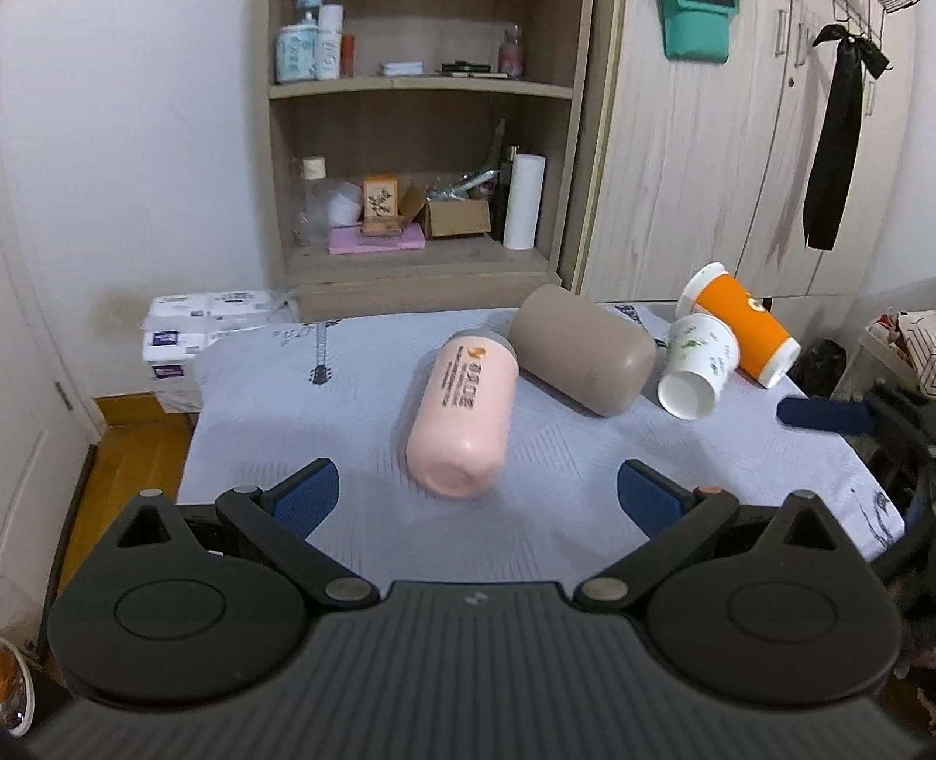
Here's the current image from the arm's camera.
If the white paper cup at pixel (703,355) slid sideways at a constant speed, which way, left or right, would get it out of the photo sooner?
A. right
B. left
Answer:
A. right
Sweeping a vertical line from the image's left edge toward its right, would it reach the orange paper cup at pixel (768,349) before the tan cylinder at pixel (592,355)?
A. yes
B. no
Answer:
B. no
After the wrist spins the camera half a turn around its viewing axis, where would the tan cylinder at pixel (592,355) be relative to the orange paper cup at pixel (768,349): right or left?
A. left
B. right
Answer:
B. right
